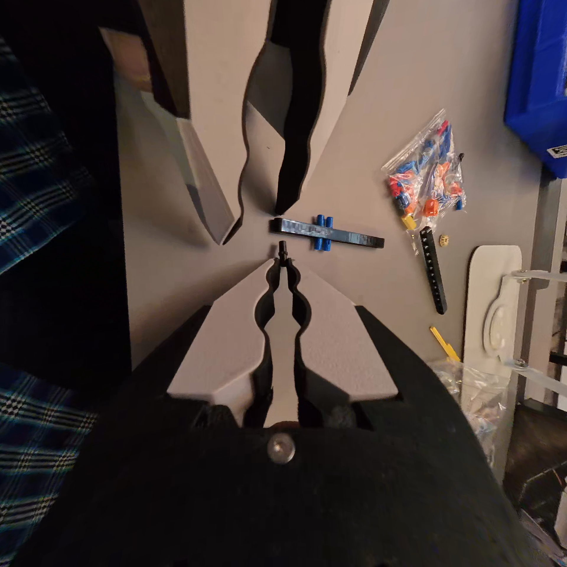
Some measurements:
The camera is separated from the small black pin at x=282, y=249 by 147 millimeters.
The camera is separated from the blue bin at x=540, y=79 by 260 millimeters.
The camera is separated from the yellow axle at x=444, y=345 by 271 millimeters.
